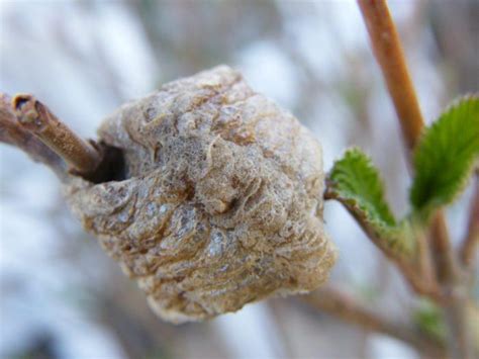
Judging by the image, how wide do you think the praying mantis egg case at (210, 197) is (mm)? A rough figure will do.
=> 22
How far is it from the brown twig at (56, 135) over to the green leaf at (367, 200) (mm)? A rough figure will do.
=> 34
